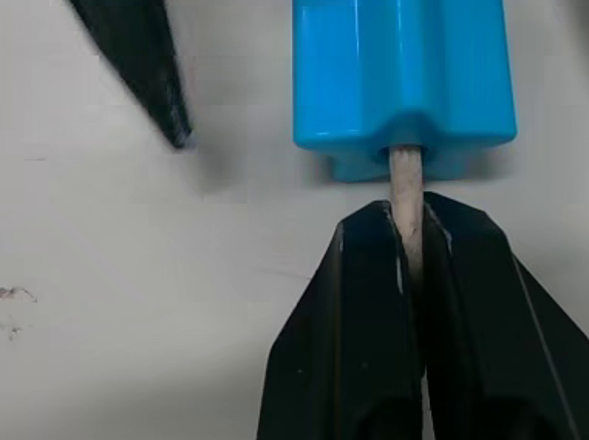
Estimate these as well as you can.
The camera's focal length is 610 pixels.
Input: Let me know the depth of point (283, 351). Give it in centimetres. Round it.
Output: 7 centimetres
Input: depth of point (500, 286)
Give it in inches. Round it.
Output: 3 inches
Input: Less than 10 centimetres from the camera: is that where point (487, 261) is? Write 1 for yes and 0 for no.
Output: 1
